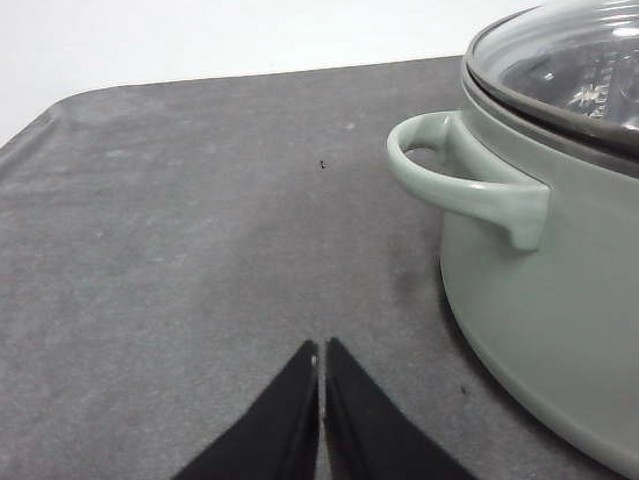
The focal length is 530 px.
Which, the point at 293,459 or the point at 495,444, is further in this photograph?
the point at 495,444

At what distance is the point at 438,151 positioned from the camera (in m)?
0.236

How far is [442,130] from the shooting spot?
23.0cm

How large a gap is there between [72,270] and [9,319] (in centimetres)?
5.4

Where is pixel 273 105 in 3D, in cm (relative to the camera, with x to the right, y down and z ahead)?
(-5.5, -16.2, 63.1)

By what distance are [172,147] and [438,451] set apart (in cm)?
52.3

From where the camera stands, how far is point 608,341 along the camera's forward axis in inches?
6.80

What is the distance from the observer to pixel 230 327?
319mm

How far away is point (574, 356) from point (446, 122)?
0.106 metres

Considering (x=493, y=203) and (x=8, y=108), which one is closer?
(x=493, y=203)

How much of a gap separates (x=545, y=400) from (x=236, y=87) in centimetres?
59.2

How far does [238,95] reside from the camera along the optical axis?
673 millimetres

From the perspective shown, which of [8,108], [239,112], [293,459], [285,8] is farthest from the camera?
[8,108]

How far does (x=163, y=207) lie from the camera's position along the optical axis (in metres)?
0.448

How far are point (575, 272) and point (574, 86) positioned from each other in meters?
0.172

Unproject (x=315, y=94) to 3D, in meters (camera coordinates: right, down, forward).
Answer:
(-0.005, -0.179, 0.647)

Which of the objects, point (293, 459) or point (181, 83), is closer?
point (293, 459)

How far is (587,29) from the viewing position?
29.5 cm

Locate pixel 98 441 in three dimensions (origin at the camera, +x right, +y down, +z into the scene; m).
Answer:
(-0.108, 0.098, 0.262)

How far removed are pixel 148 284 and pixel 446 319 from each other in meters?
0.199

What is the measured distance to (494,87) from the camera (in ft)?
0.622

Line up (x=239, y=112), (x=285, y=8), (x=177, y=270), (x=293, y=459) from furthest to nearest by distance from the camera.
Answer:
(x=285, y=8)
(x=239, y=112)
(x=177, y=270)
(x=293, y=459)

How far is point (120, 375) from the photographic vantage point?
296 mm
